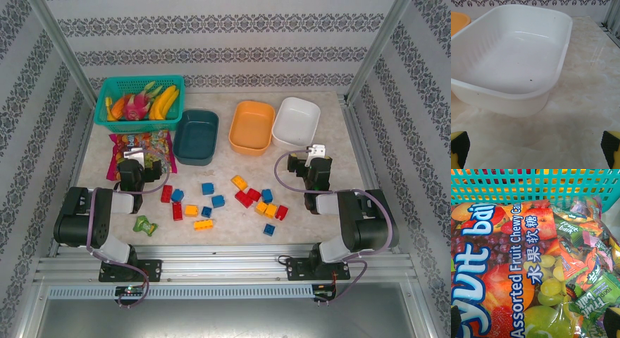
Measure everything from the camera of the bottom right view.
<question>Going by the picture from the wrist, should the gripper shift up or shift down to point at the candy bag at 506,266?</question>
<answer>That's a move up.</answer>
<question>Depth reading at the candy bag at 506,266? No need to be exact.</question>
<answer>Its depth is about 5 in.</answer>
